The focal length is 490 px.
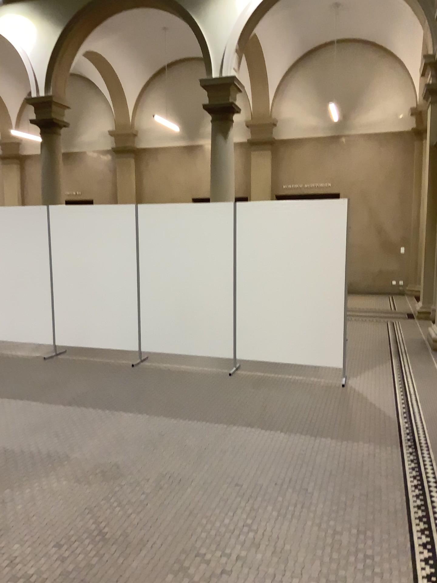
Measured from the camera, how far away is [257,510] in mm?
2768

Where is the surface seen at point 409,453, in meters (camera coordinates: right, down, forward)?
(1.37, 1.20, 3.47)

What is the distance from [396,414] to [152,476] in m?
2.16

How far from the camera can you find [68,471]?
3217 mm

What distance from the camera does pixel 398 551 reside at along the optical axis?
240cm

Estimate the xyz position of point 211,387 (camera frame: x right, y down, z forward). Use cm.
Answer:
(-6, 100, 477)

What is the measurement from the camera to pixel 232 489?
3.00m

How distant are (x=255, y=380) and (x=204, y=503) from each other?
2159mm

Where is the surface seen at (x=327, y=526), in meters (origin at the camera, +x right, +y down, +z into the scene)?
(0.59, 1.29, 2.60)

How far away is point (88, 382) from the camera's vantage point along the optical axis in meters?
4.84

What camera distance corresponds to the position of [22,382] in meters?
4.81

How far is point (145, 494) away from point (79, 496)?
39 cm

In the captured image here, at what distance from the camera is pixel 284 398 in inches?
177

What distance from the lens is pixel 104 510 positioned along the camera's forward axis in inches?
109

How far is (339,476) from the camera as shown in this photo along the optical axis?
10.4 ft
